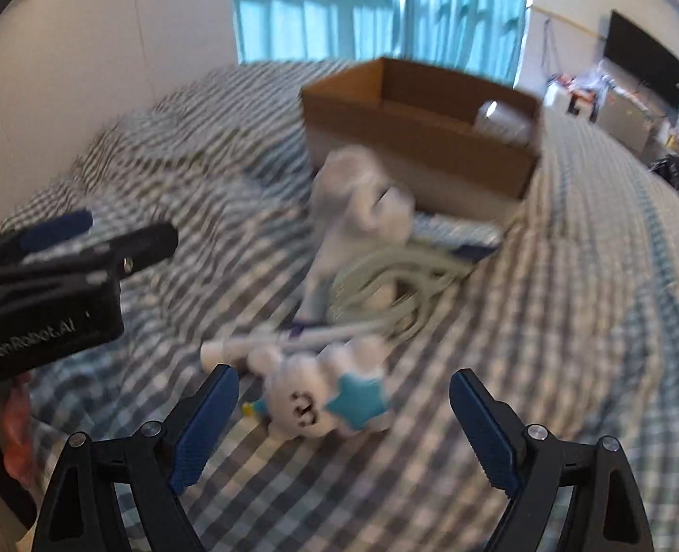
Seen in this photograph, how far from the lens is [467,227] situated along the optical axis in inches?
7.75

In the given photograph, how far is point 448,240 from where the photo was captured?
0.194 metres

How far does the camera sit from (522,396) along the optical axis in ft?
0.456

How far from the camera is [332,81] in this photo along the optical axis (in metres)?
0.263

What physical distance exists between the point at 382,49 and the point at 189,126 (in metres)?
1.791

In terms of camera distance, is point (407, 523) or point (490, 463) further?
point (407, 523)

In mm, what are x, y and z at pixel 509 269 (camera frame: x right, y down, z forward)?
(143, -7, 219)

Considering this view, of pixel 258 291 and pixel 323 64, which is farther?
pixel 323 64

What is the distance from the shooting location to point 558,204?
0.887 ft

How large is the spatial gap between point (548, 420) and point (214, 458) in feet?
0.644

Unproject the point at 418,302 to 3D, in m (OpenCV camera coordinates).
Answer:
(0.055, 0.018, 0.200)

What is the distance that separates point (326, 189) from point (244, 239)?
0.300ft

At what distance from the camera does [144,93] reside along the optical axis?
51.6cm

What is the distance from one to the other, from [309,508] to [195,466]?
0.083 metres

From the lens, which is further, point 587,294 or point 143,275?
point 143,275

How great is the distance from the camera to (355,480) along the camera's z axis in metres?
0.122

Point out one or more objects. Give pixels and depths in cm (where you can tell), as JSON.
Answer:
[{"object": "coiled pale cable", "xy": [393, 279]}, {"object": "small white plush toy", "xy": [317, 398], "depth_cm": 12.2}]

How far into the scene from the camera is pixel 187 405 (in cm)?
7.7
